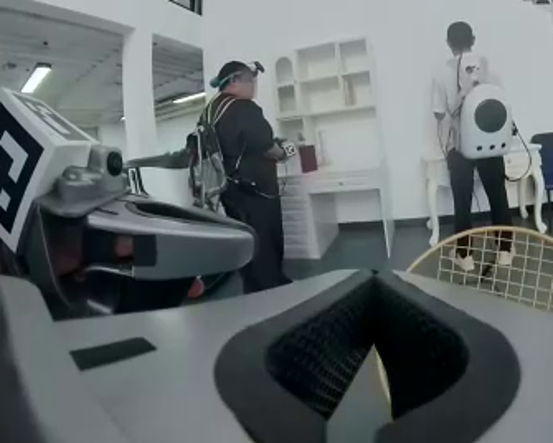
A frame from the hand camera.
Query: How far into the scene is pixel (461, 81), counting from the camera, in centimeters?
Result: About 103.3 centimeters.
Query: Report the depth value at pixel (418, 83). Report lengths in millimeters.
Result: About 1704 millimeters.
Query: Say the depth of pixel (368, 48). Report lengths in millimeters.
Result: About 1744 millimeters.
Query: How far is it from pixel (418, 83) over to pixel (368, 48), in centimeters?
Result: About 54.9 centimeters.
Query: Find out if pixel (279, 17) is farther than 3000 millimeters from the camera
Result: No.
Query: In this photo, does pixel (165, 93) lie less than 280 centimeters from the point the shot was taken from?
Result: No.
